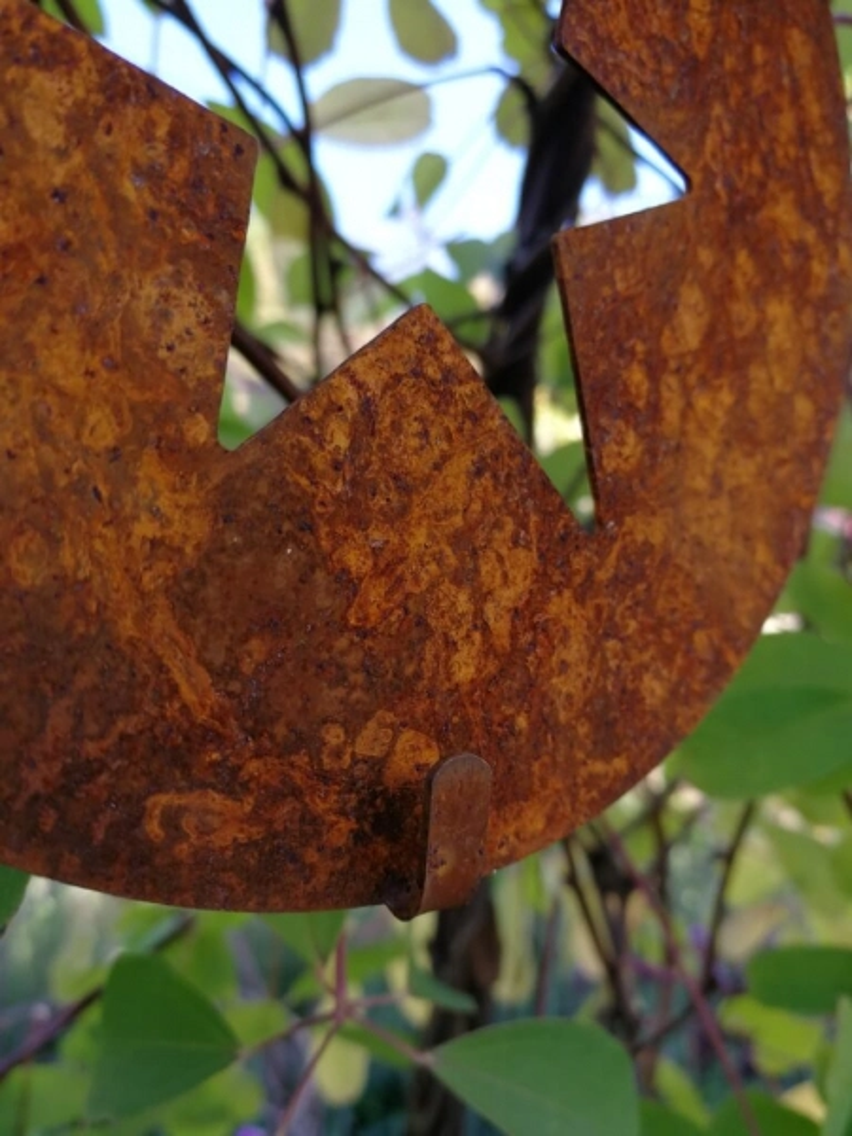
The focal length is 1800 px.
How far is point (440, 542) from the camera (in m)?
0.263
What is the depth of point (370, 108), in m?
0.448
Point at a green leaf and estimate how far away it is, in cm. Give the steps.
Location: (154, 1038)
Edge pixels: (125, 1116), (175, 974)
Size in pixels = √((175 - 125)² + (1116 - 974)²) = 151 px
True size ≈ 3.0 cm
Depth = focal length × true size / size in pixels = 1800 × 3.0 / 151 = 35.8 cm
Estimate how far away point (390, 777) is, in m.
0.262
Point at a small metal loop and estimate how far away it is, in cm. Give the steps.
Location: (453, 835)
Edge pixels: (434, 909), (472, 754)
Size in pixels = √((472 - 434)² + (909 - 754)²) = 160 px
True size ≈ 2.3 cm
Depth = focal length × true size / size in pixels = 1800 × 2.3 / 160 = 25.9 cm
